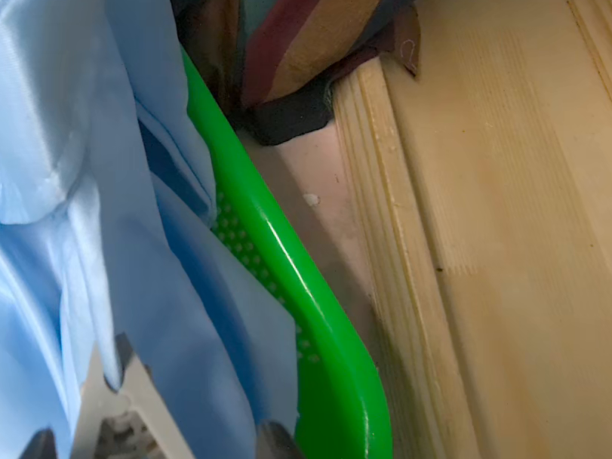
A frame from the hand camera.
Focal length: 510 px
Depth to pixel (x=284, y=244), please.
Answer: 25.9 centimeters.
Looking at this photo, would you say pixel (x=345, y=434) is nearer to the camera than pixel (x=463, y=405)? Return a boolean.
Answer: True
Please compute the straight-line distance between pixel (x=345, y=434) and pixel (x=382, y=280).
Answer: 12.3 centimeters.
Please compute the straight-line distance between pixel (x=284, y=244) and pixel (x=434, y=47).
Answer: 26.6 centimeters.
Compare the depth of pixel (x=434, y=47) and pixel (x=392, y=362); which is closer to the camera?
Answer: Pixel (x=392, y=362).
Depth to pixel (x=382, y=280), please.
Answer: 36.1 centimeters.
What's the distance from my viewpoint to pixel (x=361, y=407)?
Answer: 25.5 centimeters.
